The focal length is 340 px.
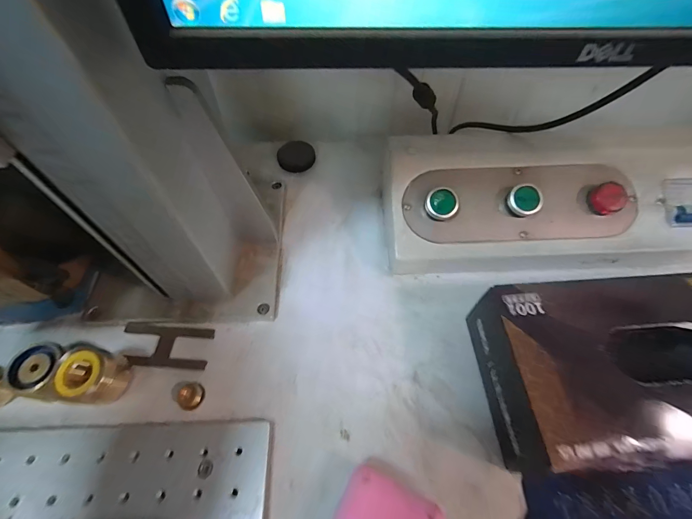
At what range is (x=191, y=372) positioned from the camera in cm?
29.1

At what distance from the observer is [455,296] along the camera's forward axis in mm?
322

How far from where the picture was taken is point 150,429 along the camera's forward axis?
10.23 inches

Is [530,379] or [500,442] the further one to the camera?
[500,442]

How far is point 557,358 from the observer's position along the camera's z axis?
0.737ft

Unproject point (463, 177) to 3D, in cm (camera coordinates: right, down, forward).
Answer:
(11.1, -7.8, 32.6)

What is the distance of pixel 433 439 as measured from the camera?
0.262 m

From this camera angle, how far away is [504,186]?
323 mm

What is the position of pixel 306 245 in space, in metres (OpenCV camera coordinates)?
(-0.041, -0.015, 0.351)

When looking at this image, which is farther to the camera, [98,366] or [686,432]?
[98,366]

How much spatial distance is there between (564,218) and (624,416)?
175 mm

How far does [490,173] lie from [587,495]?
0.263 metres

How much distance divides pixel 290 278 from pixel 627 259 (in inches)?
12.37

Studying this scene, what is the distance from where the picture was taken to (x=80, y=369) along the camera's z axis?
266 millimetres

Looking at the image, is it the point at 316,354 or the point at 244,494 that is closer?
the point at 244,494

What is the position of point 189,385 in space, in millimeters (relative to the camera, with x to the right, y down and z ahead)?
(-127, 102, 279)

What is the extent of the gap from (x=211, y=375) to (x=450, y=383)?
7.83 inches

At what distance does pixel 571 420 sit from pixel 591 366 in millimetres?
39

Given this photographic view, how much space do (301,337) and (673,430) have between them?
0.253m

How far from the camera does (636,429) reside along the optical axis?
0.203 meters

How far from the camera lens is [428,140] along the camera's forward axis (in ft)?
1.081
